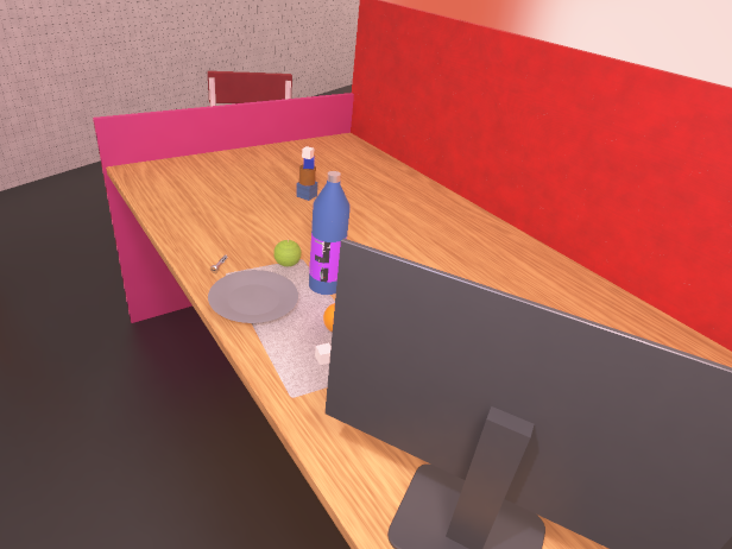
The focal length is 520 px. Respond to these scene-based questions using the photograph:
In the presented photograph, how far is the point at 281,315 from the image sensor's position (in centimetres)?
120.1

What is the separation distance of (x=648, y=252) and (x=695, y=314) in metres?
0.189

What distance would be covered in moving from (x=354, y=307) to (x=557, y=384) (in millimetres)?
269

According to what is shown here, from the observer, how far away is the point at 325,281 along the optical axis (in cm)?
129.2

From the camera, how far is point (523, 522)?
2.789 ft

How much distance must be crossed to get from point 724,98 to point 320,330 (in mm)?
1034

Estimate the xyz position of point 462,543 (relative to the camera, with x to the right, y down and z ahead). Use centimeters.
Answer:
(14.6, 41.1, 80.3)

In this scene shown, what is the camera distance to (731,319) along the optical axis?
1.289 metres

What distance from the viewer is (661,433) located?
598 millimetres

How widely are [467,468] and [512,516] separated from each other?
17.3 cm

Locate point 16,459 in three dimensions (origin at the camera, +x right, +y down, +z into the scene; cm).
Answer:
(-112.0, 59.1, 160.9)

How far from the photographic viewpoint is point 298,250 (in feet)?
4.529

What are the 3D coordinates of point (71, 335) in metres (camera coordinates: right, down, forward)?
(-1.220, 0.254, 2.095)

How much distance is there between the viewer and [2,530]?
1.425 m

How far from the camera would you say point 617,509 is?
0.676 m

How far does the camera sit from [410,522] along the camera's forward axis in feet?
2.709

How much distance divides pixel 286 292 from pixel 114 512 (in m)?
0.886
